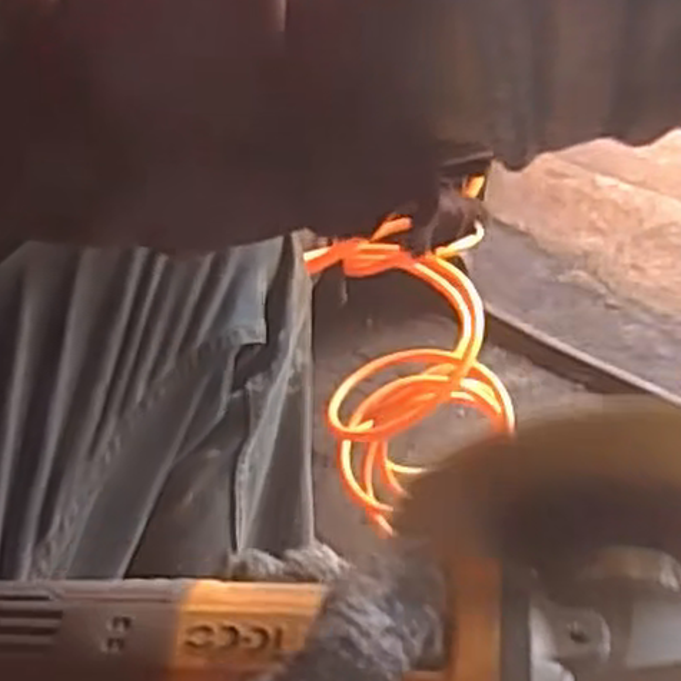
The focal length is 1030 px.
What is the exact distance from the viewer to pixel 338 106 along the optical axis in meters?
0.307

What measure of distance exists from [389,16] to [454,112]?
0.032 metres

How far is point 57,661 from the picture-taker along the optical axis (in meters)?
0.330

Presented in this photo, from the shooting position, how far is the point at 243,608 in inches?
13.04

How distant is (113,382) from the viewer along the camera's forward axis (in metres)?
0.498

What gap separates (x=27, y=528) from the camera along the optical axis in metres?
0.482

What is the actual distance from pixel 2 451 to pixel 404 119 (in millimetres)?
291

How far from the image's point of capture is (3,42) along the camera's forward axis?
31.6 cm

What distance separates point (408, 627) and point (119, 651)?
0.095m

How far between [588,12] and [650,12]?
1.7 cm

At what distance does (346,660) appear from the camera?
28.6 cm

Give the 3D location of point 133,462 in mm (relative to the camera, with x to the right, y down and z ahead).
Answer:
(-99, 58, 496)

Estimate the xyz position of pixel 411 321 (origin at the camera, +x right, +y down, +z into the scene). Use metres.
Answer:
(0.072, -0.020, 1.045)

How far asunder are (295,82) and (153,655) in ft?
0.597

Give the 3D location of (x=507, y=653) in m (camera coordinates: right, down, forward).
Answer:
(0.049, 0.091, 0.303)

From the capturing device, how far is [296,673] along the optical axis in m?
0.288

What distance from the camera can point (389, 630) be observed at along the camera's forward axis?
291mm
